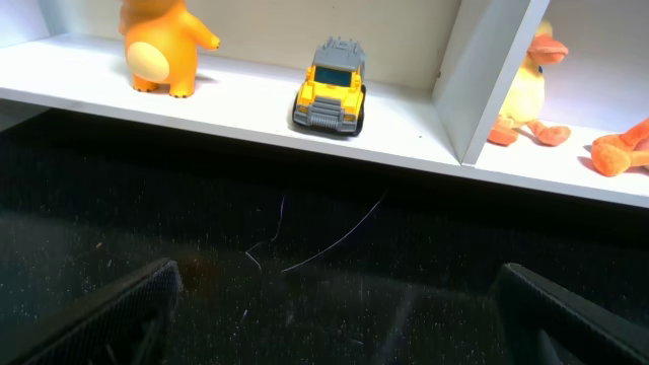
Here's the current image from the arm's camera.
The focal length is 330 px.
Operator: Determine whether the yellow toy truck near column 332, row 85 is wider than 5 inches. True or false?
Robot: false
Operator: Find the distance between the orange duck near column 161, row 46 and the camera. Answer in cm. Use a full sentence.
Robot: In this image, the depth of the orange duck near column 161, row 46 is roughly 29.5 centimetres.
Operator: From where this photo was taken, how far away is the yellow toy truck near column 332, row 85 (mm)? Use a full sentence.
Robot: Looking through the camera, the yellow toy truck near column 332, row 85 is about 285 millimetres away.
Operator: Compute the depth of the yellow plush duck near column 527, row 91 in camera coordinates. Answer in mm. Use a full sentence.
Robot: The camera is separated from the yellow plush duck near column 527, row 91 by 330 millimetres.
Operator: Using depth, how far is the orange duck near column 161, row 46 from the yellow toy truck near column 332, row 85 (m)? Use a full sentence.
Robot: The estimated distance from the yellow toy truck near column 332, row 85 to the orange duck near column 161, row 46 is 0.159 metres.
